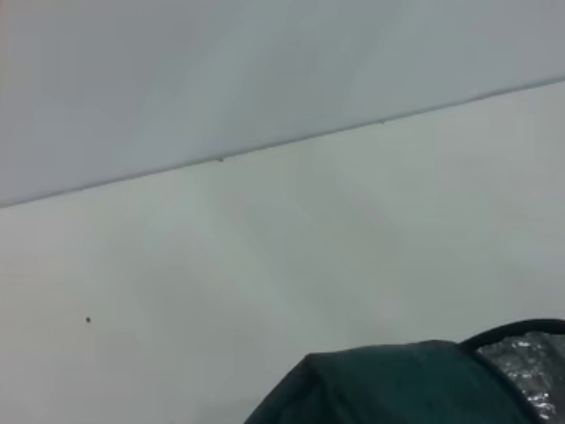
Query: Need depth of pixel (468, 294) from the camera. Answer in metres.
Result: 0.520m
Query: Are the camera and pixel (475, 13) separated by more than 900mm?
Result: No
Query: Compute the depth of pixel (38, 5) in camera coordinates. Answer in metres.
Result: 0.359m
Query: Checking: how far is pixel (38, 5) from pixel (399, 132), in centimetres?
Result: 29.3cm
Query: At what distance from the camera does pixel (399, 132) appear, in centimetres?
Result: 60.3cm
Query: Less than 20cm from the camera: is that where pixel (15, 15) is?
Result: No
